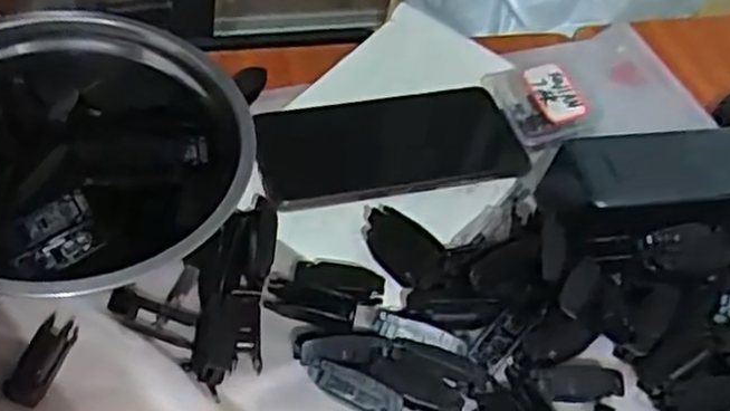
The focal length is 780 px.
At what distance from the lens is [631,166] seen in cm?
48.0

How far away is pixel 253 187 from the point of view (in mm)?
472

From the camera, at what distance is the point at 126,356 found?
383 mm

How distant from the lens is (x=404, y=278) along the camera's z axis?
438 millimetres

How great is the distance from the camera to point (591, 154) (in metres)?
0.480

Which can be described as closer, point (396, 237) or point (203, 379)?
point (203, 379)

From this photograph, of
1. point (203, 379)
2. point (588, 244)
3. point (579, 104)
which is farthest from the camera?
point (579, 104)

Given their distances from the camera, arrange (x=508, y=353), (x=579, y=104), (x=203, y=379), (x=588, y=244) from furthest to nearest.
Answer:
(x=579, y=104) → (x=588, y=244) → (x=508, y=353) → (x=203, y=379)

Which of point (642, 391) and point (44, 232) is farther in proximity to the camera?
point (642, 391)

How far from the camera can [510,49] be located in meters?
0.603

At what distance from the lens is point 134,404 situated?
0.370 m

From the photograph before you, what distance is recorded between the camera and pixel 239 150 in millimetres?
419

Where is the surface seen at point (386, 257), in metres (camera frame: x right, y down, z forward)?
(0.011, 0.030, 0.445)

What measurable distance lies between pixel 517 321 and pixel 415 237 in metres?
0.072

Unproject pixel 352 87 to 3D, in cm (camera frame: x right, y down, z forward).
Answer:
(-1.0, -7.7, 51.7)

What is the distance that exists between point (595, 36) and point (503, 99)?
10.4 cm

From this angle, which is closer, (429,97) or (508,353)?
(508,353)

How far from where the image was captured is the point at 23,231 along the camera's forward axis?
1.241 feet

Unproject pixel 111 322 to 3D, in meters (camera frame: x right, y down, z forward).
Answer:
(-0.132, 0.061, 0.387)

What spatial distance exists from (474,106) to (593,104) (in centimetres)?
7.4

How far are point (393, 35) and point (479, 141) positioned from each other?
0.306 ft

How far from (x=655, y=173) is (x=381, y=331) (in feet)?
0.621
